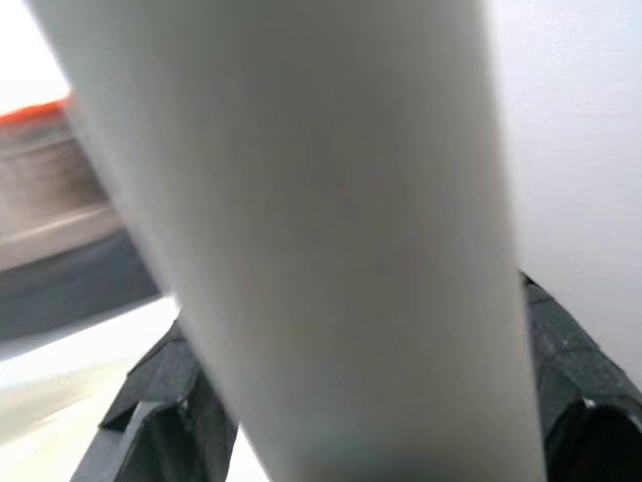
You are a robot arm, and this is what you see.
Operator: What's the length of the vector from the leg seen at (332, 253) to the surface at (569, 423) (inches)? Round it.
Robot: 2 inches
Operator: For this image, determine the depth of the leg seen at (332, 253). Give it in inches. Round it.
Robot: 2 inches
Operator: Which of these is closer to the viewer: the surface at (68, 351) or the surface at (181, 403)?
Robot: the surface at (181, 403)
Operator: For this image, is the surface at (569, 423) less than 4 inches away from the camera?
Robot: yep
Operator: depth from camera for the surface at (210, 470)
Give it in inches. Round it.
Robot: 3 inches
Operator: Range to the surface at (181, 364) (inches)? Round it.
Robot: 3 inches
Operator: Need to know how much deeper the surface at (602, 19) is than the surface at (340, 116). Give it in inches. Round it.
Robot: 5 inches
